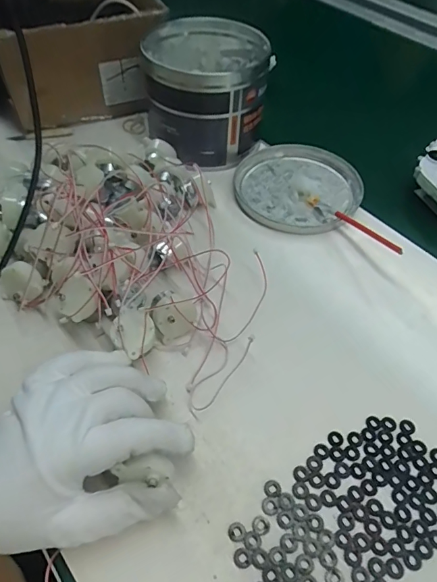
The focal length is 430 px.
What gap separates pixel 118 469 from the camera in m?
0.24

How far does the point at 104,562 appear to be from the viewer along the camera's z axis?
23.7cm

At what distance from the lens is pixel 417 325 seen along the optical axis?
350mm

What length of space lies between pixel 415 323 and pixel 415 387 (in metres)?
0.06

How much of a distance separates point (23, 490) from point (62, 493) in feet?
0.06

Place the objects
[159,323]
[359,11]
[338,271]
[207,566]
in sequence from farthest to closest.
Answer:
1. [359,11]
2. [338,271]
3. [159,323]
4. [207,566]

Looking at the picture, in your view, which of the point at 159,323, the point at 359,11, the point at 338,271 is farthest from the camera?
the point at 359,11

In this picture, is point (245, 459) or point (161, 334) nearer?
point (245, 459)

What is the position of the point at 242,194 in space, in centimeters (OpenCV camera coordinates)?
(2.5, -10.0, 45.5)

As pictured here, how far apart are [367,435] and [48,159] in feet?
1.23

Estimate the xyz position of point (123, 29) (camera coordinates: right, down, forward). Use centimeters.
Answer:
(-10.2, -28.1, 48.1)

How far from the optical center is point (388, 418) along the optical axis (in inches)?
11.83

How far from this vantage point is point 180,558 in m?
0.24

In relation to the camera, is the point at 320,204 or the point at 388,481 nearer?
the point at 388,481

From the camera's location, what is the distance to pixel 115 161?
1.337 ft

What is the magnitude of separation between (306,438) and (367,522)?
6.0 cm

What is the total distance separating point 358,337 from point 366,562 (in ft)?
0.51

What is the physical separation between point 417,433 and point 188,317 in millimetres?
183

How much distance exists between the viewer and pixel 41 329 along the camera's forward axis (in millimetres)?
343

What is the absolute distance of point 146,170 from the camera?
1.440 feet

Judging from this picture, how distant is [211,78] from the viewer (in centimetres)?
41.0

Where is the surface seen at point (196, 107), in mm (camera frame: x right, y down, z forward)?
(-21, -179, 432)

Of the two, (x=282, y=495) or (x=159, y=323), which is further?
(x=159, y=323)
